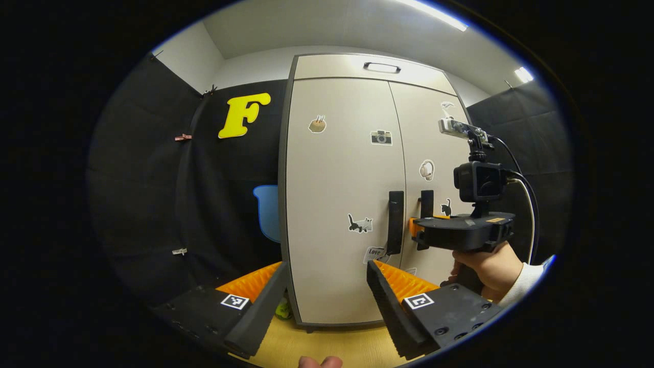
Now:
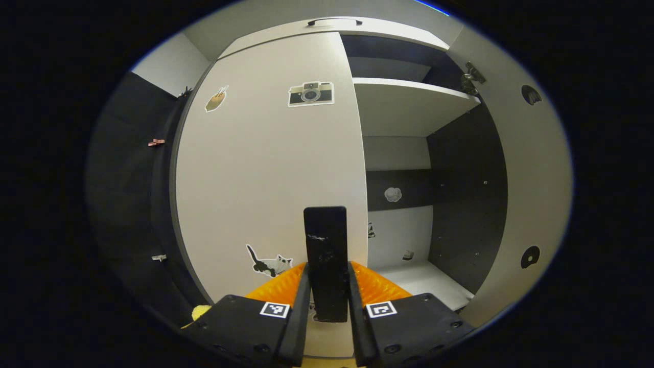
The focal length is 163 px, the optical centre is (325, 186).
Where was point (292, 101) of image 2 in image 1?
[372, 141]
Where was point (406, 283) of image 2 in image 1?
hidden
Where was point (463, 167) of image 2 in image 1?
hidden
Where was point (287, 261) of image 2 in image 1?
[369, 221]
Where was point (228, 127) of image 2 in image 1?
[335, 149]
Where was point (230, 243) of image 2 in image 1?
[335, 215]
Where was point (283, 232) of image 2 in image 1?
[370, 206]
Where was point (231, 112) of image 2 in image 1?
[336, 139]
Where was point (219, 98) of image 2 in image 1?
[321, 125]
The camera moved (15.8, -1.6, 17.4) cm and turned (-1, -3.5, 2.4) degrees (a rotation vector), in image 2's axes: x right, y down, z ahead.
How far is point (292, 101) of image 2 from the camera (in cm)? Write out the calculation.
In image 1: (372, 141)
Lens distortion: too large to triangulate
Depth by eye ≈ 15.6 cm
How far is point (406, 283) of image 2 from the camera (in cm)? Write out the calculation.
In image 1: hidden, so can't triangulate
Depth by eye ≈ 31.1 cm
